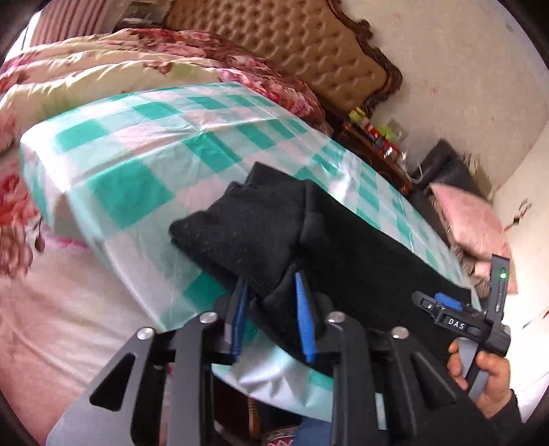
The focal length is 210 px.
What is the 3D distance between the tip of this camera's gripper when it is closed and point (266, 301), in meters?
0.016

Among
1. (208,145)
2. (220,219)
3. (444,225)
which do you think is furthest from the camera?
(444,225)

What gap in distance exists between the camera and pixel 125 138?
174mm

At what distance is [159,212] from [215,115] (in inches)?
9.32

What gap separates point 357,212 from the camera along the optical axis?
1.153 ft

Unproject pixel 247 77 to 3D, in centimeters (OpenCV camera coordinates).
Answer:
(-11.1, -62.0, 71.9)

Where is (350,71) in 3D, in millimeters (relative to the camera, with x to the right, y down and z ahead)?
(514, -1045, 1080)

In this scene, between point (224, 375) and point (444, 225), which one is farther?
point (444, 225)

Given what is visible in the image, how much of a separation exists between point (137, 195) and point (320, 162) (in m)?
0.365

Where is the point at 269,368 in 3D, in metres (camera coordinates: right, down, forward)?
(-0.004, 0.103, 0.127)

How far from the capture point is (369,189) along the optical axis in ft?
1.559

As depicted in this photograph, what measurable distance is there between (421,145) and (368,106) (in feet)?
1.745

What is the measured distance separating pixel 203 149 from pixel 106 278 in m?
0.180

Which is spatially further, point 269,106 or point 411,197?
point 411,197

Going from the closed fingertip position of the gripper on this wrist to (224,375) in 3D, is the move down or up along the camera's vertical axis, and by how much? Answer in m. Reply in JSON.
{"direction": "down", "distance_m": 0.065}

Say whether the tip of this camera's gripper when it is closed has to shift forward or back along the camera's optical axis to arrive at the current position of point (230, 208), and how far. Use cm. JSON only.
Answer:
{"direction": "forward", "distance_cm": 4.3}

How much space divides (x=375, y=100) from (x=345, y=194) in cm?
126.1

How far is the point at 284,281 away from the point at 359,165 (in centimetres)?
54.2

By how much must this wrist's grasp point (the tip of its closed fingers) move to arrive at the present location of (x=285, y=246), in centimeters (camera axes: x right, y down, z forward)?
(0.9, -1.9, 2.9)

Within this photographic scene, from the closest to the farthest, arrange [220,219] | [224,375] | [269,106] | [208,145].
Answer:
1. [224,375]
2. [220,219]
3. [208,145]
4. [269,106]

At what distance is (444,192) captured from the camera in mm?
929

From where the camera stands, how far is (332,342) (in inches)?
2.62

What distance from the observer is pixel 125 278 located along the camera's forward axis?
4.46 inches

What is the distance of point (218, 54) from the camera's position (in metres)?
0.846

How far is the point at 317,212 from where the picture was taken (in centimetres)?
19.8

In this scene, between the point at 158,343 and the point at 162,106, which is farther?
the point at 162,106

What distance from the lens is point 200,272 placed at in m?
0.145
